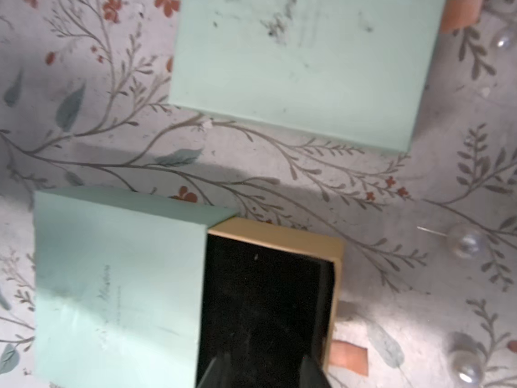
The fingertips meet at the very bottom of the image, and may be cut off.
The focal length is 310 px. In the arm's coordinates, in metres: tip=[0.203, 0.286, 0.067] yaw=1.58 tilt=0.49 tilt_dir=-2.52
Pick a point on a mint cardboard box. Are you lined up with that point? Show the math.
Mint cardboard box: at (167, 281)
Spot straight below the gripper: (286, 341)
Gap right in the picture ≈ -0.051 m
Gap up in the picture ≈ 0.016 m
Picture right, in the arm's axes = (cos(yaw), sin(yaw)) = (cos(1.58), sin(1.58)) = (-0.009, 1.000)
Picture up, in the arm's axes = (-sin(yaw), cos(yaw)) = (-1.000, -0.009)
Move = gap right × picture right + gap up × picture up = -0.051 × (-0.009, 1.000) + 0.016 × (-1.000, -0.009) = (-0.016, -0.051) m
New position = tip + move = (0.203, 0.286) + (-0.016, -0.051) = (0.187, 0.235) m
Length of the move = √((-0.016)² + (-0.051)²) = 0.053 m
Lined up (within 0.02 m)? 0.053 ≥ 0.02, so no
